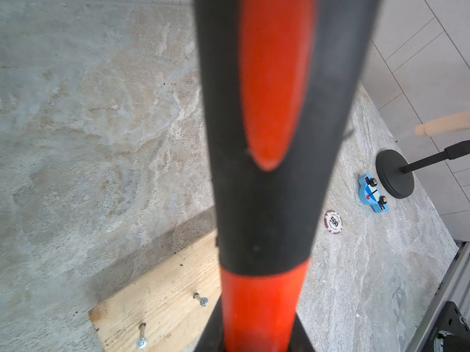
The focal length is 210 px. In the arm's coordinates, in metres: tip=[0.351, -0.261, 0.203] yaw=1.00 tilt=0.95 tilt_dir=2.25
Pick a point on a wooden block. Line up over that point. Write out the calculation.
Wooden block: at (157, 301)
Where the gripper would land: (197, 282)
Offset right in the image ≈ -0.038 m
Offset up in the image ≈ -0.015 m
Image right, in the arm's axes = (cos(yaw), sin(yaw)) = (cos(1.00), sin(1.00)) = (0.540, 0.841)
Image up, in the arm's axes = (-sin(yaw), cos(yaw)) = (-0.841, 0.540)
Move = offset right · image right + offset up · image up = -0.038 · (0.540, 0.841) + (-0.015) · (-0.841, 0.540) = (-0.008, -0.040) m
Goal = tip + move = (0.351, -0.261) + (-0.008, -0.040) = (0.343, -0.301) m
Distance to move = √((-0.008)² + (-0.040)²) = 0.041 m
Lined up before the move (within 0.02 m)? 0.041 ≥ 0.02, so no
